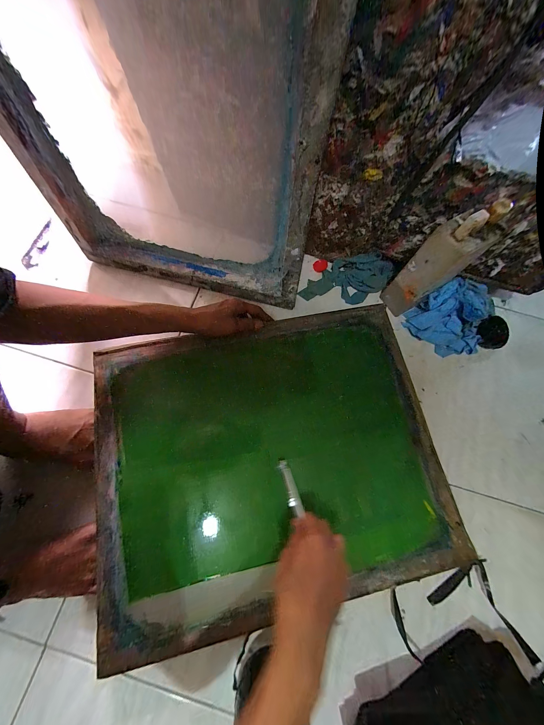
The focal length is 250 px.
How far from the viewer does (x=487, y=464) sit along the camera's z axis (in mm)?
461

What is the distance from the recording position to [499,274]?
48.0 cm

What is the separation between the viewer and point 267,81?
0.950ft

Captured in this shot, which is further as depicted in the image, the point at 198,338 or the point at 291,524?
the point at 198,338

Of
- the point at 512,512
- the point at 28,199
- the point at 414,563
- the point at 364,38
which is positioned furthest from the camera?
the point at 28,199

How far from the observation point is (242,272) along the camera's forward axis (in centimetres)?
50.8

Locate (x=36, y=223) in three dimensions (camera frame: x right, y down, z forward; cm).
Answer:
(-76.8, -45.3, 80.7)

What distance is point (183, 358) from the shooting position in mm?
458

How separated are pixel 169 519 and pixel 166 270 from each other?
458mm

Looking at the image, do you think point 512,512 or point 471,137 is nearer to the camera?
point 471,137

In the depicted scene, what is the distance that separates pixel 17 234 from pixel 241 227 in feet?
2.782

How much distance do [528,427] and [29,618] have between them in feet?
3.006

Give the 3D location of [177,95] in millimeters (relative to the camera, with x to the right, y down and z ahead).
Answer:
(-136, -385, 357)

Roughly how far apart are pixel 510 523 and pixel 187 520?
555 millimetres

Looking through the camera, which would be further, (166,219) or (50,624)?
(166,219)

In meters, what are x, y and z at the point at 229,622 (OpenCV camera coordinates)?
(-0.058, 0.358, 0.340)

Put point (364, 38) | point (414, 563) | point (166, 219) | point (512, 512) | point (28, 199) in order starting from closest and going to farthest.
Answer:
1. point (364, 38)
2. point (414, 563)
3. point (512, 512)
4. point (166, 219)
5. point (28, 199)

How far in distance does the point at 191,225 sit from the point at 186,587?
2.282 ft

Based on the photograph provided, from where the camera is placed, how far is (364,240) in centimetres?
48.8

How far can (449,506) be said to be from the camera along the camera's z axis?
0.407 metres

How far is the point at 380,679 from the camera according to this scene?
0.370 meters

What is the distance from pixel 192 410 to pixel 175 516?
167mm

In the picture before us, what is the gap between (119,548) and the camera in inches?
13.93
